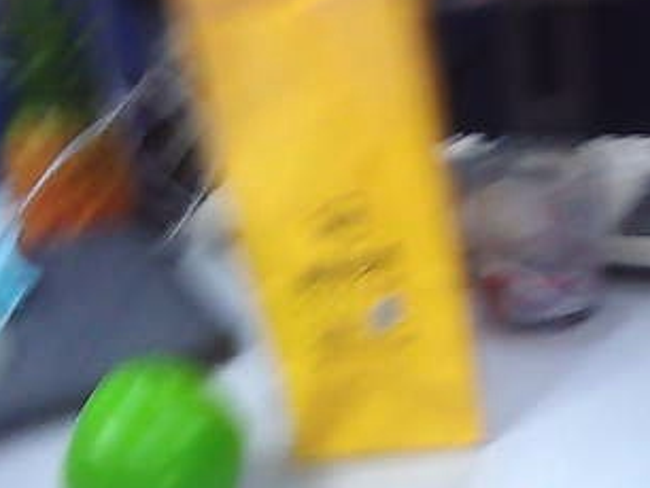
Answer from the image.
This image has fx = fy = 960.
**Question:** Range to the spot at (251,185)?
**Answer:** 421 mm

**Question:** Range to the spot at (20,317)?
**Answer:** 666 mm

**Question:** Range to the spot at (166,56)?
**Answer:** 849 mm

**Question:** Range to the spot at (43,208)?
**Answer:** 820 mm

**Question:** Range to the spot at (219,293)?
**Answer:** 714 mm

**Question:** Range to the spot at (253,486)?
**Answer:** 463 mm

